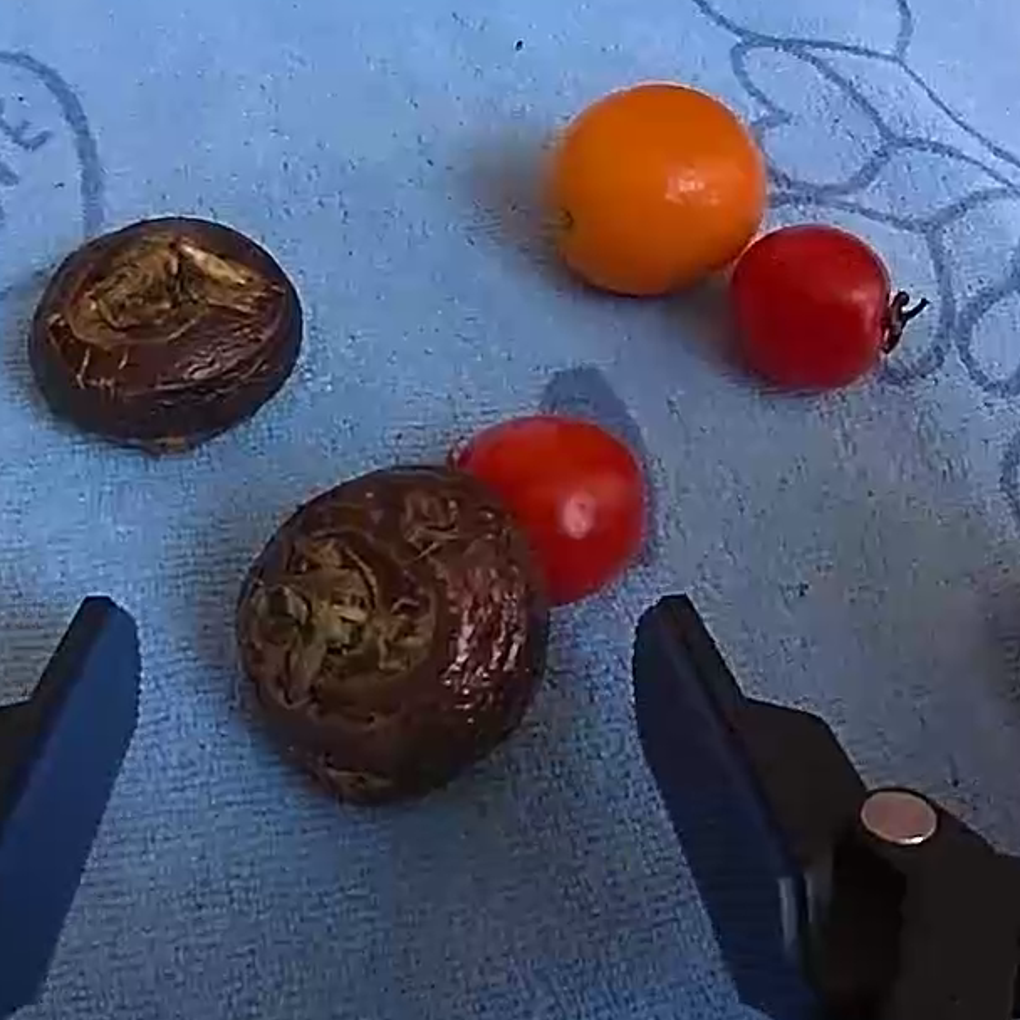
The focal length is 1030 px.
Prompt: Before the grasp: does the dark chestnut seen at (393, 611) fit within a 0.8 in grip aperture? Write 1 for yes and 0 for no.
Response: 0

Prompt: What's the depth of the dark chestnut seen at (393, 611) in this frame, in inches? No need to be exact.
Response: That's 4 in.

